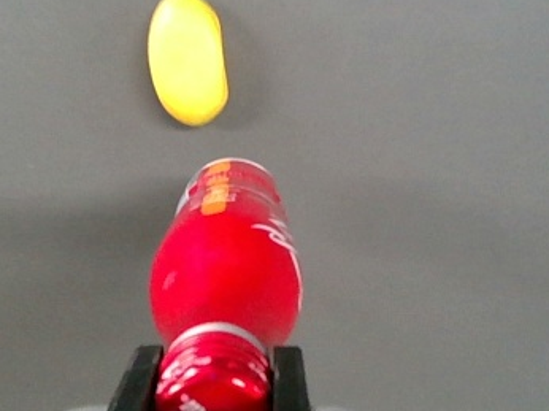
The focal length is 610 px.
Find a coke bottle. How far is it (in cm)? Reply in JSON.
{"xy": [226, 276], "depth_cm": 16.8}
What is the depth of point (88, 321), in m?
0.454
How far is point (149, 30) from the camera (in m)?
0.419
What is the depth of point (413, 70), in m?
0.427
